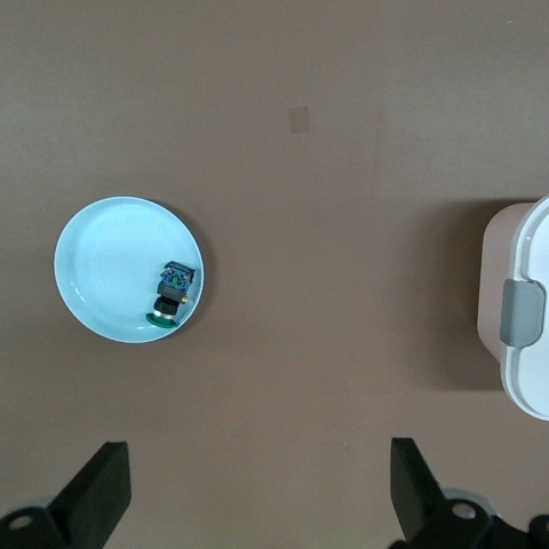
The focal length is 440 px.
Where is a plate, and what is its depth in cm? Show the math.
Location: (110, 257)
Edges: (74, 215), (184, 324)
Apparent span = √((184 − 74)² + (324 − 215)²) = 155 px
Physical span ≈ 18.7 cm
Distance = focal length × physical span ÷ apparent span = 440 × 18.7 ÷ 155 = 53.1 cm
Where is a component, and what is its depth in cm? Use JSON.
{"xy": [173, 295], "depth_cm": 54.0}
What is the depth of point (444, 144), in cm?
53.3
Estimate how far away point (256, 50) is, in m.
0.511
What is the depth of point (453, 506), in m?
0.106
